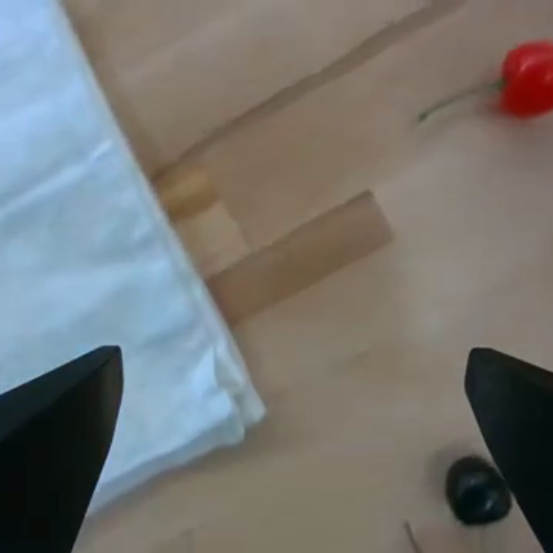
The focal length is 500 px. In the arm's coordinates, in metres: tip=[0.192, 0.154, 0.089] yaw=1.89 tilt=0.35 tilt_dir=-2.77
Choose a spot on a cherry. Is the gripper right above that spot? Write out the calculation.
Cherry: pixel (539, 77)
Going straight down, the gripper lands at: (282, 328)
Offset right in the image ≈ 0.088 m
Offset up in the image ≈ 0.089 m
Image right, in the arm's axes = (cos(yaw), sin(yaw)) = (cos(1.89), sin(1.89)) = (-0.314, 0.949)
Image up, in the arm's axes = (-sin(yaw), cos(yaw)) = (-0.949, -0.314)
Move = offset right × image right + offset up × image up = 0.088 × (-0.314, 0.949) + 0.089 × (-0.949, -0.314) = (-0.112, 0.056) m
Goal = tip + move = (0.192, 0.154) + (-0.112, 0.056) = (0.080, 0.210) m
Distance to move = √((-0.112)² + 0.056²) = 0.125 m
Lined up (within 0.02 m)? 0.125 ≥ 0.02, so no
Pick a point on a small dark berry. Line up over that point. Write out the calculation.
Small dark berry: pixel (475, 490)
Going straight down, the gripper lands at: (282, 328)
Offset right in the image ≈ 0.070 m
Offset up in the image ≈ -0.059 m
Image right, in the arm's axes = (cos(yaw), sin(yaw)) = (cos(1.89), sin(1.89)) = (-0.314, 0.949)
Image up, in the arm's axes = (-sin(yaw), cos(yaw)) = (-0.949, -0.314)
Move = offset right × image right + offset up × image up = 0.070 × (-0.314, 0.949) + (-0.059) × (-0.949, -0.314) = (0.034, 0.085) m
Goal = tip + move = (0.192, 0.154) + (0.034, 0.085) = (0.226, 0.239) m
Distance to move = √(0.034² + 0.085²) = 0.092 m
Lined up before the move (within 0.02 m)? 0.092 ≥ 0.02, so no
